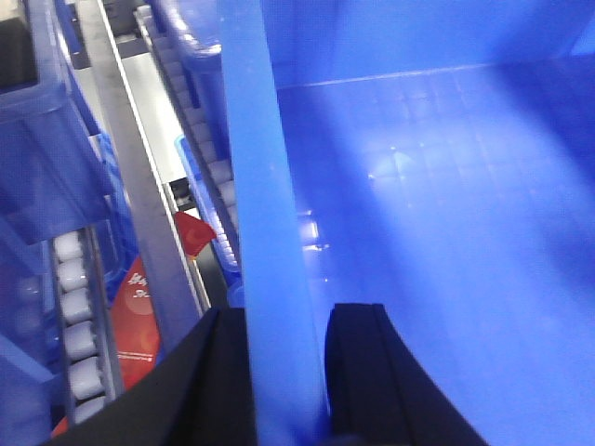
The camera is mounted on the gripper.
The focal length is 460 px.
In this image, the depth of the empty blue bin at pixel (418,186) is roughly 314 mm.
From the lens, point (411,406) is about 76 mm away.
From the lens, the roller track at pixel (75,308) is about 445 mm away.
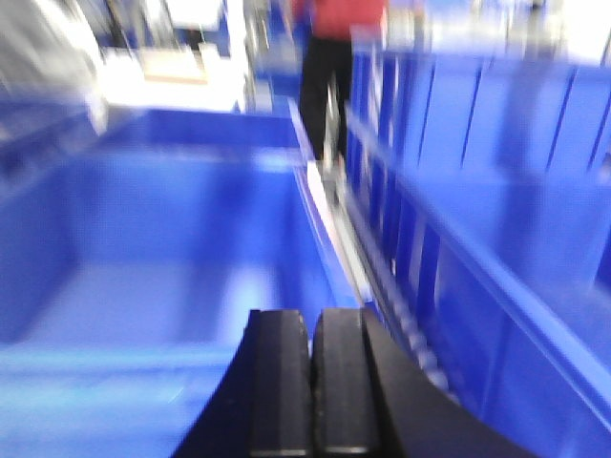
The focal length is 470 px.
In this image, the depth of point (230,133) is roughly 1018 mm.
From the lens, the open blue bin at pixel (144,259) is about 661 mm away.
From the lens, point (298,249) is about 577 mm away.
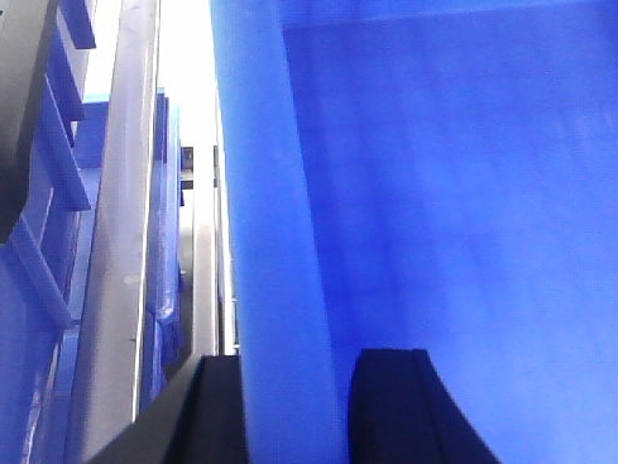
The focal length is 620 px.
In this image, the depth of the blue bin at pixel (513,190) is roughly 294 mm.
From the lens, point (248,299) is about 103 mm away.
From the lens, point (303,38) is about 334 mm away.
